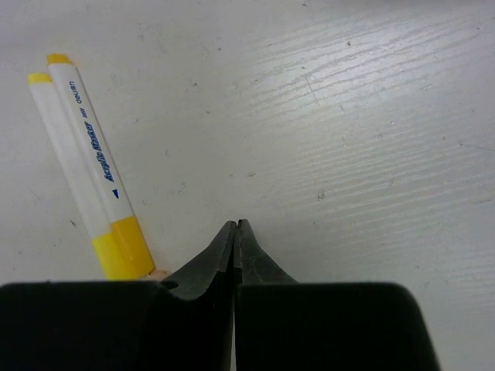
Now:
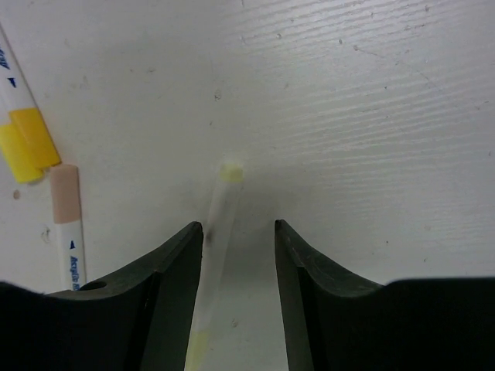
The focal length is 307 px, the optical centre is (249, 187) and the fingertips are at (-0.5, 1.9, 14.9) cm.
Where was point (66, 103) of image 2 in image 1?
[164, 210]
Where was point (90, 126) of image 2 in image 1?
[188, 231]
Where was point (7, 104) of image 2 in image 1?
[110, 216]
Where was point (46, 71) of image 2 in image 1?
[146, 180]
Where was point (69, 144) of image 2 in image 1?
[164, 251]
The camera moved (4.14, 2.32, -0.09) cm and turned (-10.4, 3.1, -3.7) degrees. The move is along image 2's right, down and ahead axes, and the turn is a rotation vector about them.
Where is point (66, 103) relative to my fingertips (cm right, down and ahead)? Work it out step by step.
Match in image 1: (164, 210)
Lens distortion: small
Corrected for the turn = (164, 210) rotated by (10.4, -3.1, 3.7) degrees = (146, 148)
Shift in x = 146 - 66 = 80 px
Pixels from centre = 146 - 249 = -103 px
Depth = (focal length * move right - pixels from centre * move ahead) / shift = (307 * 4.14 - (-103) * (-0.09)) / 80 = (1270.98 - 9.27) / 80 = 1261.71 / 80 = 15.8 cm
Right of the camera = (x - centre x) * depth / focal length = (66 - 249) * 15.8 / 307 = -9.4 cm
Down from the camera = (y - centre y) * depth / focal length = (103 - 187) * 15.8 / 307 = -4.3 cm
From the fingertips = (right, down, depth) - fingertips = (-9.4, -4.3, 15.8) - (-0.5, 1.9, 14.9) = (-8.9, -6.2, 0.9) cm
Between the fingers? no
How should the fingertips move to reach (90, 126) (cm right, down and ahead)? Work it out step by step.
Match in image 1: (188, 231)
Lens distortion: small
Corrected for the turn = (188, 231) rotated by (10.4, -3.1, 3.7) degrees = (170, 171)
Shift in x = 170 - 90 = 80 px
Pixels from centre = 170 - 249 = -79 px
Depth = (focal length * move right - pixels from centre * move ahead) / shift = (307 * 4.14 - (-79) * (-0.09)) / 80 = (1270.98 - 7.11) / 80 = 1263.87 / 80 = 15.8 cm
Right of the camera = (x - centre x) * depth / focal length = (90 - 249) * 15.8 / 307 = -8.2 cm
Down from the camera = (y - centre y) * depth / focal length = (126 - 187) * 15.8 / 307 = -3.1 cm
From the fingertips = (right, down, depth) - fingertips = (-8.2, -3.1, 15.8) - (-0.5, 1.9, 14.9) = (-7.7, -5.0, 0.9) cm
Between the fingers? no
